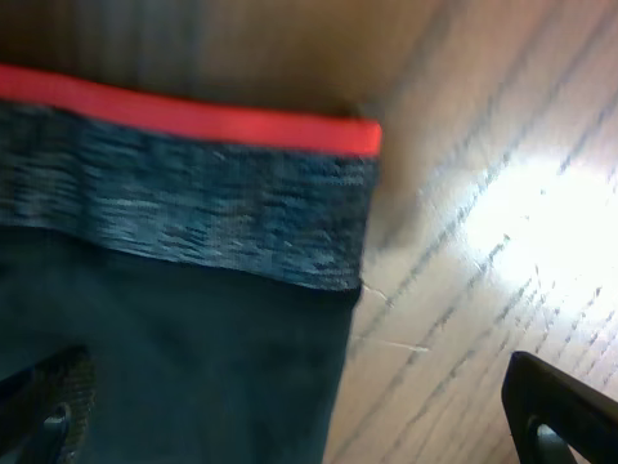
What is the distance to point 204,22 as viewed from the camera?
0.107 metres

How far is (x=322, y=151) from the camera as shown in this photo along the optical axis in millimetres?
110

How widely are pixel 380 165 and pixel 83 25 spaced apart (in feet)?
0.293

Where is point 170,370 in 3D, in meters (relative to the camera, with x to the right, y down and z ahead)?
(-0.049, 0.049, 0.146)

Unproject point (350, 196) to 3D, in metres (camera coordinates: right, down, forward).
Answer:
(0.011, -0.010, 0.115)

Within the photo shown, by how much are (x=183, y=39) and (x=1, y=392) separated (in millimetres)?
90

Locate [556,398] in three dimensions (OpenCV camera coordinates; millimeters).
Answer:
(46, 31, 78)

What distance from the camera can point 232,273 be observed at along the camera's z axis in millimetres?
129

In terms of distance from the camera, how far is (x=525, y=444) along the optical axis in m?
0.087

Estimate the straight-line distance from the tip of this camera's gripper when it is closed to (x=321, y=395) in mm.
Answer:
60

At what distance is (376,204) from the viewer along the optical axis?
12.5cm

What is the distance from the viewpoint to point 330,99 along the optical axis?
0.372 feet

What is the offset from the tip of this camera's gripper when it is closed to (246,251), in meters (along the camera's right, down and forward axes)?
(-0.016, -0.028, 0.029)

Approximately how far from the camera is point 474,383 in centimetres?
15.0

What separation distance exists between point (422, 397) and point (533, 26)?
0.123 meters

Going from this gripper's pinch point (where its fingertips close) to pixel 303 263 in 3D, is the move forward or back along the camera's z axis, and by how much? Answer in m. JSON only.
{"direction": "forward", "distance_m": 0.029}

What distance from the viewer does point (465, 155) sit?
117mm

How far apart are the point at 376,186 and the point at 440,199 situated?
0.019 metres

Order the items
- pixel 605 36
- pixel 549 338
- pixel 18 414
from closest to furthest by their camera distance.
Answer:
pixel 18 414 → pixel 605 36 → pixel 549 338

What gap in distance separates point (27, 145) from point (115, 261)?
0.041m

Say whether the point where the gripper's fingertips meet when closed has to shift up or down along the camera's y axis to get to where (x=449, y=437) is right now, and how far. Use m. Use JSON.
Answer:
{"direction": "down", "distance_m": 0.045}

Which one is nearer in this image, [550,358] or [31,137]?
[31,137]

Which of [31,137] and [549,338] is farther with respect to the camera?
[549,338]

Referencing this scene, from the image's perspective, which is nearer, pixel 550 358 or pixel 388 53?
pixel 388 53

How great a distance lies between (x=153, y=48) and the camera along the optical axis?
0.110m

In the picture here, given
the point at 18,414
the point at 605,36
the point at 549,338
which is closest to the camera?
the point at 18,414

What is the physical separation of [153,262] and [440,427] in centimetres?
12.2
